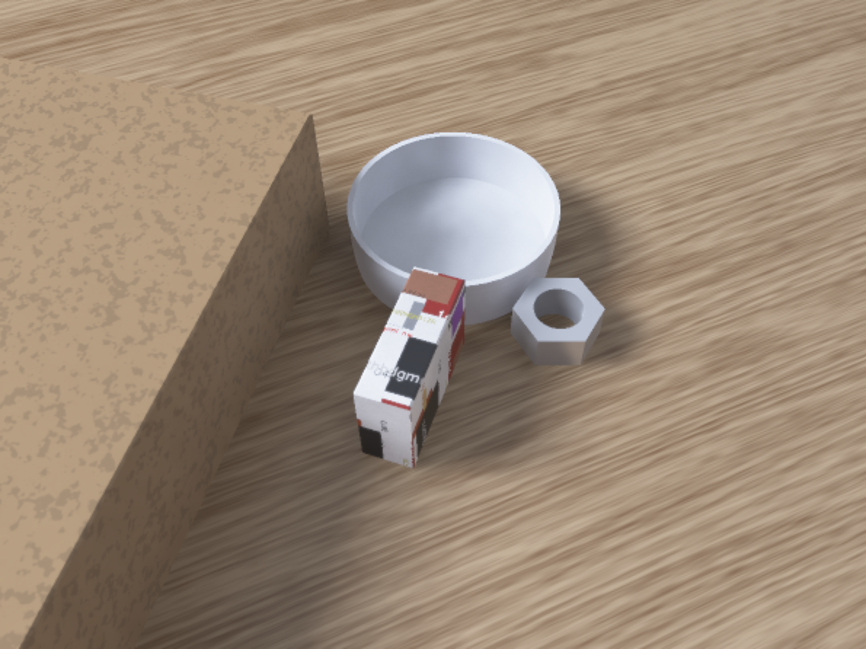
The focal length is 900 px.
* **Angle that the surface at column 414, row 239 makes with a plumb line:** 90 degrees
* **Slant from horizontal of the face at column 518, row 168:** 88 degrees
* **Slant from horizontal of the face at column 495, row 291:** 88 degrees
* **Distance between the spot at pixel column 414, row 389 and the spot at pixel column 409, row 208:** 129 millimeters
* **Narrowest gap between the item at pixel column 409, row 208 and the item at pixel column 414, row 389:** 4 millimeters
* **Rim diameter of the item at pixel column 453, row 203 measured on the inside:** 85 millimeters
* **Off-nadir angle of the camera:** 37 degrees
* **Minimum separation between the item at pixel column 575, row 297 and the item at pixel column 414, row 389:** 20 millimeters
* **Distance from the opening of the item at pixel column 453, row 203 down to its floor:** 25 millimeters
